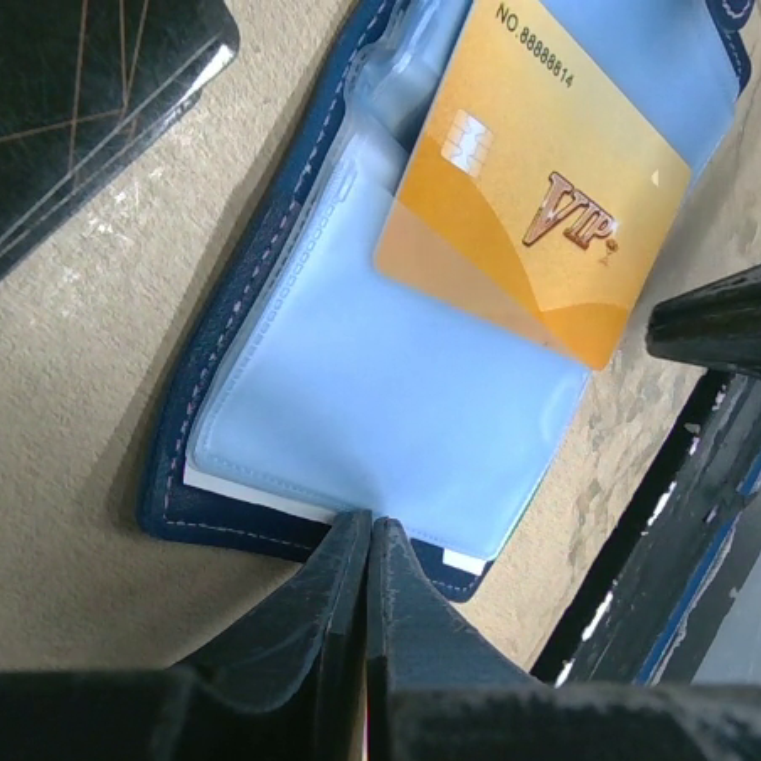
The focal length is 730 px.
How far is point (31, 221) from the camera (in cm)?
6.9
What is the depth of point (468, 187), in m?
0.131
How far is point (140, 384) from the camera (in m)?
0.113
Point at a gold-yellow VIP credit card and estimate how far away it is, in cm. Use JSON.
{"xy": [548, 177], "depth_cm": 14.3}
